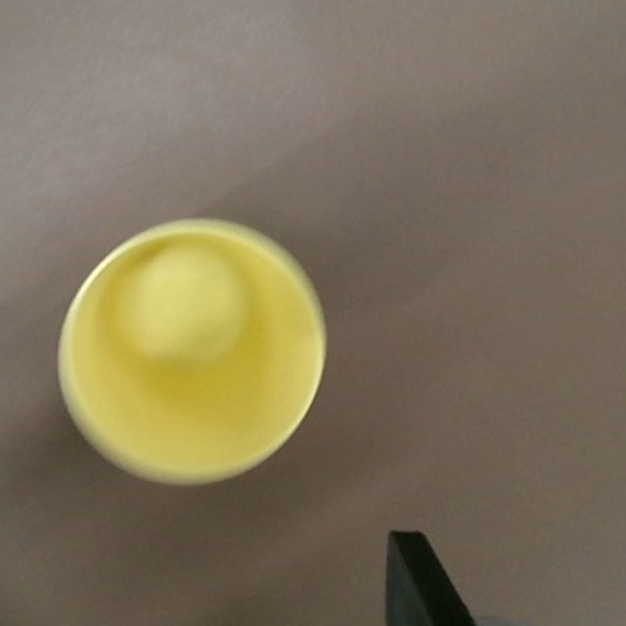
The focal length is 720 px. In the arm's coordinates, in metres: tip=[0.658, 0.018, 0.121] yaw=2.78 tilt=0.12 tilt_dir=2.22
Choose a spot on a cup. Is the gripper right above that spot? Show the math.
Cup: at (190, 352)
Where the gripper would land: (166, 391)
Error right in the picture ≈ 0.010 m
Error up in the picture ≈ 0.010 m
Picture right, in the arm's axes = (cos(yaw), sin(yaw)) = (cos(2.78), sin(2.78)) = (-0.935, 0.354)
Picture up, in the arm's axes = (-sin(yaw), cos(yaw)) = (-0.354, -0.935)
Move = error right × picture right + error up × picture up = 0.010 × (-0.935, 0.354) + 0.010 × (-0.354, -0.935) = (-0.013, -0.006) m
Goal = tip + move = (0.658, 0.018) + (-0.013, -0.006) = (0.645, 0.012) m
Length of the move = √((-0.013)² + (-0.006)²) = 0.014 m
Lined up (within 0.02 m)? 0.014 < 0.02, so yes
